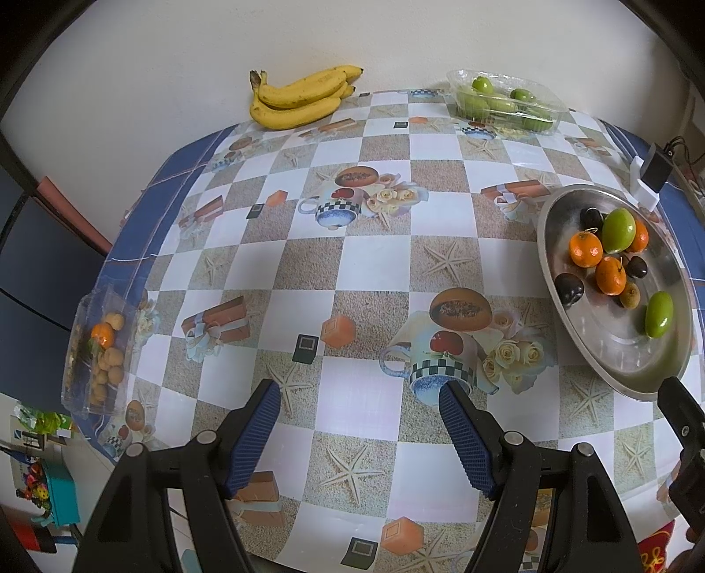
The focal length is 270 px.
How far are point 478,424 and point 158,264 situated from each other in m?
0.450

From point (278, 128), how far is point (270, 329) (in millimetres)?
389

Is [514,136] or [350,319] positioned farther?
[514,136]

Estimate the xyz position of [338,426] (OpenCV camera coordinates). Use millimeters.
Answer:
(-15, 92, 200)

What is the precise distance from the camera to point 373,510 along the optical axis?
0.166 meters

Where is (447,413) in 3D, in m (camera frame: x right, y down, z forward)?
(0.038, 0.043, 0.104)

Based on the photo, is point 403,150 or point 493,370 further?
point 403,150

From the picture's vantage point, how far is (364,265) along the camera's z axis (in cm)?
25.4

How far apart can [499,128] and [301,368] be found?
428 millimetres

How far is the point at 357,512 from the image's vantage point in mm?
167

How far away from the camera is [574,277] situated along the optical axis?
0.598 feet

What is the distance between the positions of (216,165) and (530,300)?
53.9 cm

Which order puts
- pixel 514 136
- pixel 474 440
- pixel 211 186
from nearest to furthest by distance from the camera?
pixel 474 440
pixel 514 136
pixel 211 186

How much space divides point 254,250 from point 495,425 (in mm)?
293

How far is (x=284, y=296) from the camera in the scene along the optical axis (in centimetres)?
25.8

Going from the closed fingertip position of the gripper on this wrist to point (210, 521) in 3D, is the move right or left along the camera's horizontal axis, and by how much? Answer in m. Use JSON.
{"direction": "left", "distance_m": 0.033}

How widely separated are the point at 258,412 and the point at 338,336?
14.4 centimetres

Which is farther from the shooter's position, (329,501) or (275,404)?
(329,501)

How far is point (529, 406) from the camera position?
173 millimetres

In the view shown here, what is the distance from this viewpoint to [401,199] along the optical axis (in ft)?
0.905

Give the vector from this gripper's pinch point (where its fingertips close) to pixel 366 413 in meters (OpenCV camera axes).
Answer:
(0.007, 0.045, 0.070)

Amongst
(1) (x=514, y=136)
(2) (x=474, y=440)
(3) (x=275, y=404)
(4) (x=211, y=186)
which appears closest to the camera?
(2) (x=474, y=440)

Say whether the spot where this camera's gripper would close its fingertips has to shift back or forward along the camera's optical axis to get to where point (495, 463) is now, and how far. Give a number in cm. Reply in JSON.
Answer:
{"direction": "back", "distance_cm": 6.8}

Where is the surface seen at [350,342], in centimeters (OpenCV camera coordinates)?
(-0.6, 2.7, 22.5)

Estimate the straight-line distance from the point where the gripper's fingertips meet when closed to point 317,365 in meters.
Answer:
0.099

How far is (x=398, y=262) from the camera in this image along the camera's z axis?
0.813ft

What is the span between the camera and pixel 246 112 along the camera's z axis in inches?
18.15
